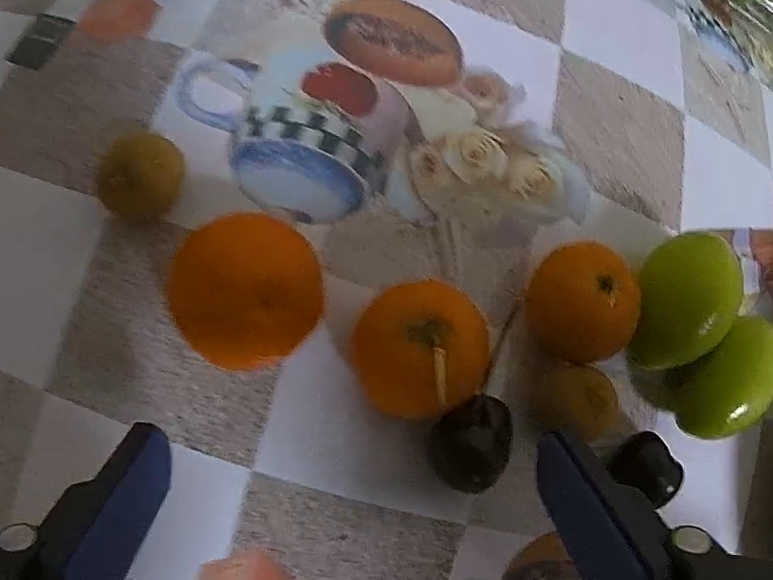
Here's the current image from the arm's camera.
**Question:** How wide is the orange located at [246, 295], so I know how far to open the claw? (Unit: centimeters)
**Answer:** I'd put it at 3.8 cm.

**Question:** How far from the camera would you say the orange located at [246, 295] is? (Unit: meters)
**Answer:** The orange located at [246, 295] sits about 0.122 m away.

